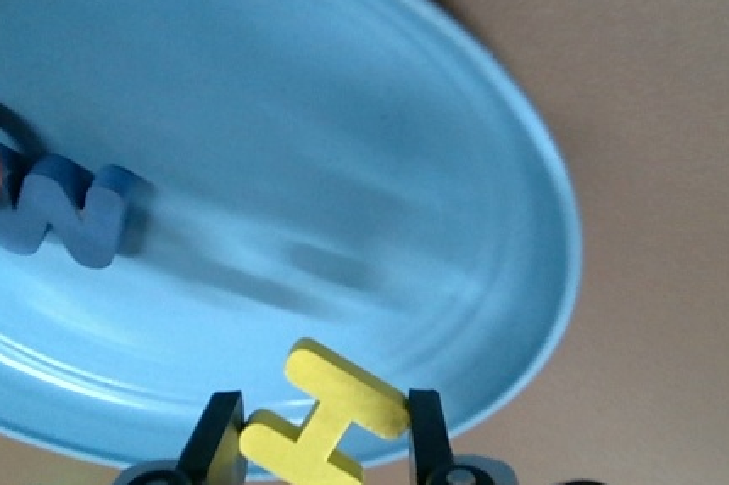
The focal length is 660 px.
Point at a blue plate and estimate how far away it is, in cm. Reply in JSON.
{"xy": [358, 192], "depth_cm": 16.3}
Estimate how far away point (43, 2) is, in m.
0.13
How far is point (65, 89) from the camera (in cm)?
14.6
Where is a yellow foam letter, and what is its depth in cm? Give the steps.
Location: (302, 455)
Edge pixels: (291, 484), (361, 368)
Apparent size = sqrt((361 - 291)^2 + (484 - 368)^2) = 135 px
Actual size ≈ 3.1 cm
Distance from the camera = focal length * actual size / apparent size = 660 * 3.1 / 135 = 15.2 cm
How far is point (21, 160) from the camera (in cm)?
15.9
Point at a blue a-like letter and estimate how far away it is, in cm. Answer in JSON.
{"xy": [72, 200], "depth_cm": 15.8}
